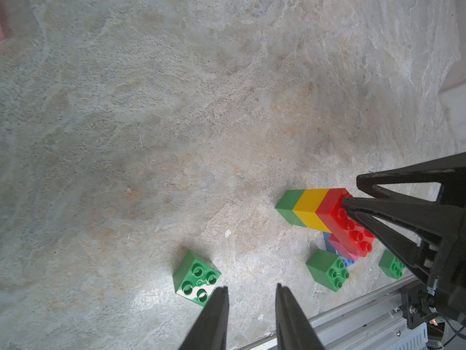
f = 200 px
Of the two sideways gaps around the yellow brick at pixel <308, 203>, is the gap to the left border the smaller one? No.
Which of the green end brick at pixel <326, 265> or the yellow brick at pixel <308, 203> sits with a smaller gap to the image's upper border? The yellow brick.
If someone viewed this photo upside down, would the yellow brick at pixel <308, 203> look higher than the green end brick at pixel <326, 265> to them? No.
